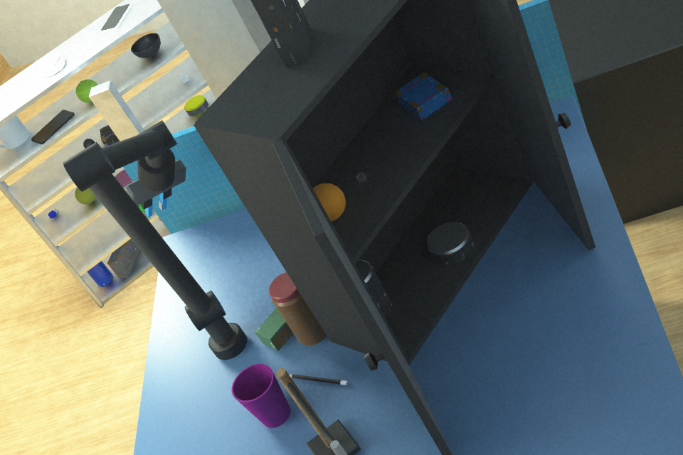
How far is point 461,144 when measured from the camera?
1.987 metres

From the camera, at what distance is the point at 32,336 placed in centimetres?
359.0

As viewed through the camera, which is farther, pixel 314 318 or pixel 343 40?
pixel 314 318

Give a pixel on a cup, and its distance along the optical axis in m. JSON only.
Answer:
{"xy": [268, 403], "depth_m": 1.712}

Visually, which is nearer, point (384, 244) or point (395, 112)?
point (395, 112)

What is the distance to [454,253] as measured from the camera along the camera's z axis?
72.43 inches

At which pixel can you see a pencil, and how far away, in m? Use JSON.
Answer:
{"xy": [319, 379], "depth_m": 1.794}

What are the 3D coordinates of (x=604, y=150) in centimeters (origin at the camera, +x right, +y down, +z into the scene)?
(71.5, -21.0, 267.3)

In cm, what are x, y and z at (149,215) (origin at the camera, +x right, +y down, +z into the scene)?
(-41.5, -2.7, 212.4)

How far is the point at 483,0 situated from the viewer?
1.567 metres

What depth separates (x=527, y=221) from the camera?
6.174ft

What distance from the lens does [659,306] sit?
261.2 cm

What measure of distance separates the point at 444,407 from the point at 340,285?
0.270 m

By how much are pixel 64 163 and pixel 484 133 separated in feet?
2.680

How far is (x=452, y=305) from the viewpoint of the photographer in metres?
1.805

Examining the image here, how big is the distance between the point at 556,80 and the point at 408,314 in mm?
676

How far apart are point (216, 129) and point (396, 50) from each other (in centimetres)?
50.4

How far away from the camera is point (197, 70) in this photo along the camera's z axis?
3486 mm

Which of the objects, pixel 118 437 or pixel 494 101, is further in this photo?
pixel 118 437
